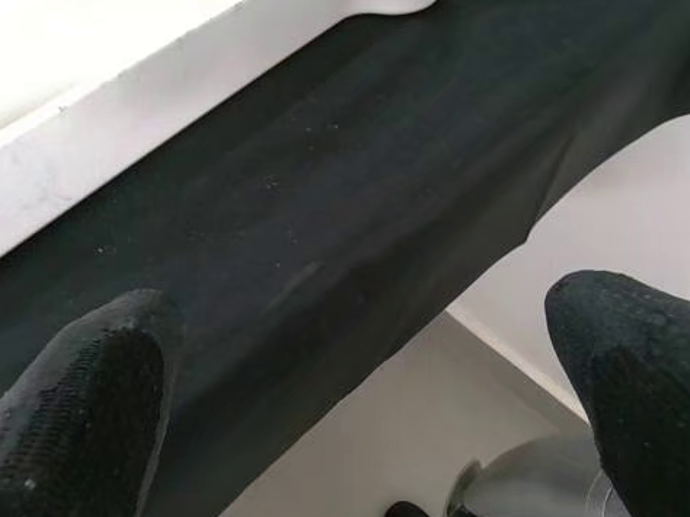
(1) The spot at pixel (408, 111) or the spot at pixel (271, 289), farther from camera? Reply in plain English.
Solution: The spot at pixel (408, 111), I'd say.
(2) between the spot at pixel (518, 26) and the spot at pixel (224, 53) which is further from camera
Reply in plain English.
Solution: The spot at pixel (518, 26) is the more distant one.
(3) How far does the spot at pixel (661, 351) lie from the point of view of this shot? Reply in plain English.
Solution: Roughly 7.5 cm.
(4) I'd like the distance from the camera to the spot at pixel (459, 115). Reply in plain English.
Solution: Roughly 24.1 cm.
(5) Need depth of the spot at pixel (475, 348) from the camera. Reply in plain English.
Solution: Close to 90.0 cm.
